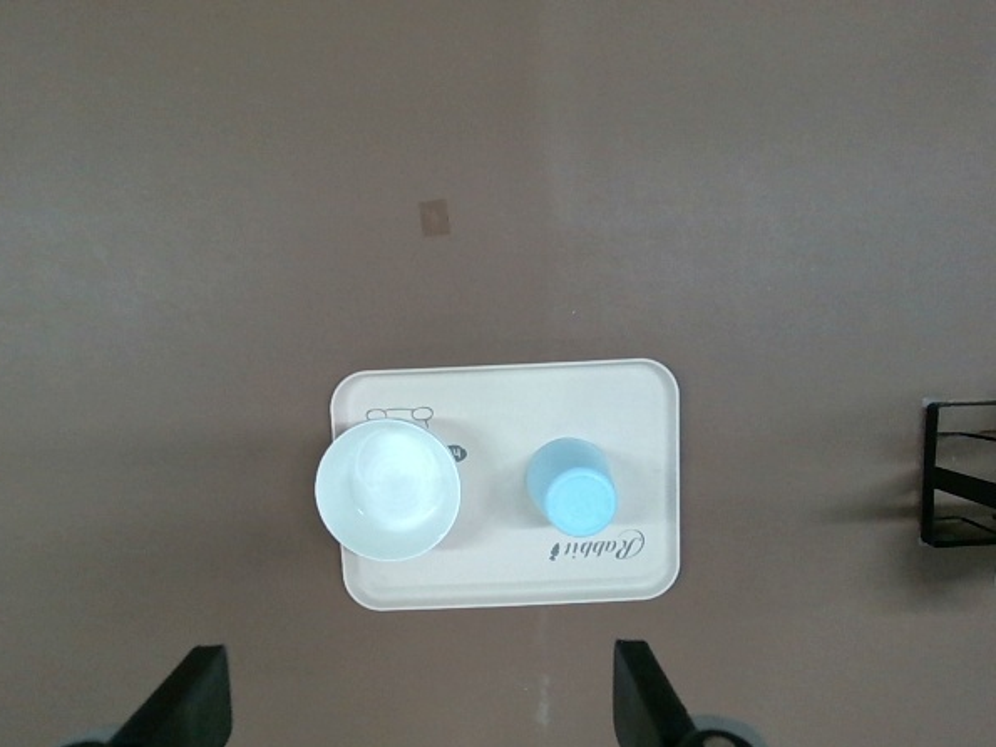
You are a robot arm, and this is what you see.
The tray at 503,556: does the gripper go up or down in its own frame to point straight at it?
You'd move down.

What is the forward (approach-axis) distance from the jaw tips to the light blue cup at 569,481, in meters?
0.325 m forward.

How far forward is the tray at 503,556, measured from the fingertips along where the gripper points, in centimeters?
Roughly 42.2 cm.

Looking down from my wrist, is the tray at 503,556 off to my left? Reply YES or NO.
NO

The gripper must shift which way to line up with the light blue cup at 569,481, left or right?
Pretty sure it's right.

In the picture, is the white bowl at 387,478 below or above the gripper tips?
The white bowl at 387,478 appears above the gripper tips in the picture.

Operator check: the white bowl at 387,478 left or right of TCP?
I'm going with left.

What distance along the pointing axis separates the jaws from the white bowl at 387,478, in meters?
About 0.406 m.

